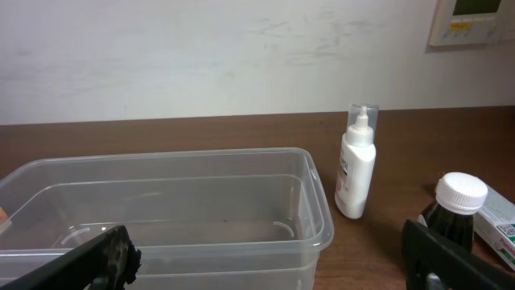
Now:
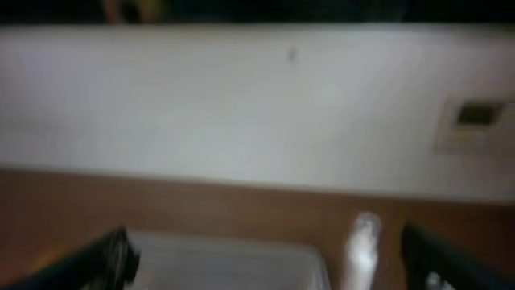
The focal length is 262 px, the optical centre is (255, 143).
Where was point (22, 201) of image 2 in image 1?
out of view
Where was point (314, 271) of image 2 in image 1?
[304, 168]
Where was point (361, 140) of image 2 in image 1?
[347, 51]
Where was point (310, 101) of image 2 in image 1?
[284, 7]
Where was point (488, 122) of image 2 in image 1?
[490, 11]
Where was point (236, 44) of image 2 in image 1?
out of view
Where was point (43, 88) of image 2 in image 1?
out of view
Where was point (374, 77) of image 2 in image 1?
out of view
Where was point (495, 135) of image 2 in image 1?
[496, 26]
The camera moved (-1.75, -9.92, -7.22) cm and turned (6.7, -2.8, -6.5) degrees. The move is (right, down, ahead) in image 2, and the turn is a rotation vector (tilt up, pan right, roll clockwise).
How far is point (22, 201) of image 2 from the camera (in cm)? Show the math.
Match in image 1: out of view, so can't triangulate
Estimated depth ≈ 60.1 cm
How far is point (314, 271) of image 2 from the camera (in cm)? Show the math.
Match in image 1: (304, 168)
Lens distortion: small
With the camera's turn undone = (304, 168) rotated by (-6.7, 2.8, 6.5) degrees = (313, 206)
Parallax in y = 206 - 271 = -65 px
Pixels from centre = 206 - 143 = 63 px
Depth = (focal length × move down - pixels from centre × move ahead) / parallax = (262 × (-9.92) - 63 × (-7.22)) / (-65) = (-2599.04 - (-454.86)) / (-65) = -2144.18 / (-65) = 33.0 cm
